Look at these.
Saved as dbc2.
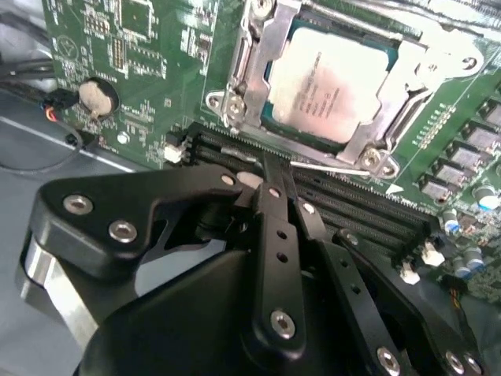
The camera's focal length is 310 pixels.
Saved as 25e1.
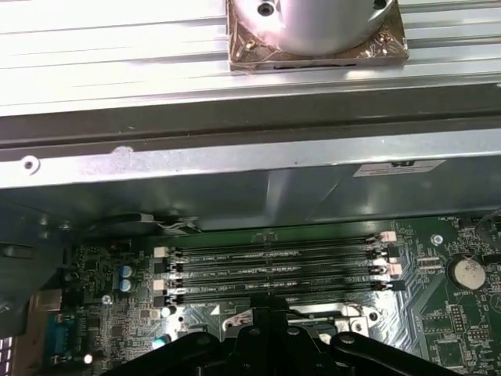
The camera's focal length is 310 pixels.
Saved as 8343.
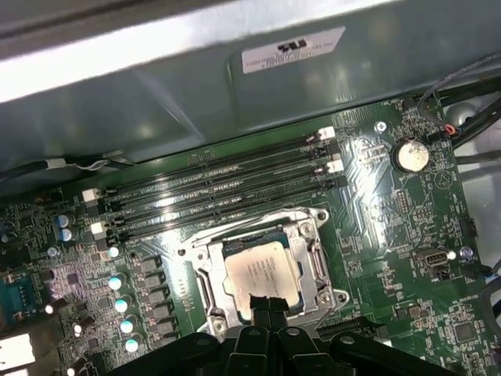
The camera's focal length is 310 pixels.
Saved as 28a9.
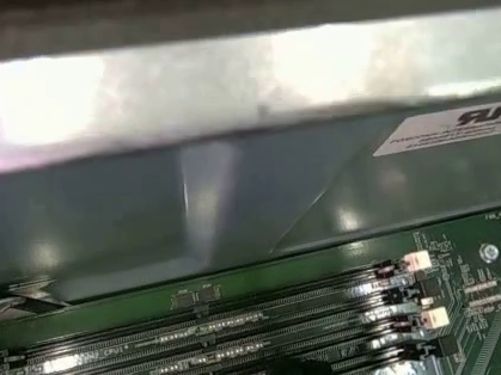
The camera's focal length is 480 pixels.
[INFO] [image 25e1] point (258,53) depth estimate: 10.7 in
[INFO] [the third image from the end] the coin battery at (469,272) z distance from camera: 8.0 in
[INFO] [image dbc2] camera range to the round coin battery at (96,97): 6.8 in
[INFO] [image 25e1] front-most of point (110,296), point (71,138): point (71,138)
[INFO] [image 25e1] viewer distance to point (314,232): 8.6 in
